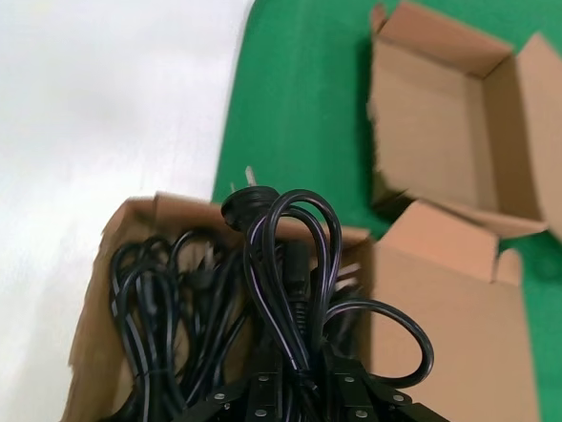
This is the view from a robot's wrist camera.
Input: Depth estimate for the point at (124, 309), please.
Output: 25.6 centimeters.
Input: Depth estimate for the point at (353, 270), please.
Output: 32.1 centimeters.
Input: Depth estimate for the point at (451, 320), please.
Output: 34.9 centimeters.
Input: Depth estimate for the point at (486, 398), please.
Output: 34.5 centimeters.
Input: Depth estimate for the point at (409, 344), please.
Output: 31.5 centimeters.
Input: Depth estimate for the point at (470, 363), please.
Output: 34.7 centimeters.
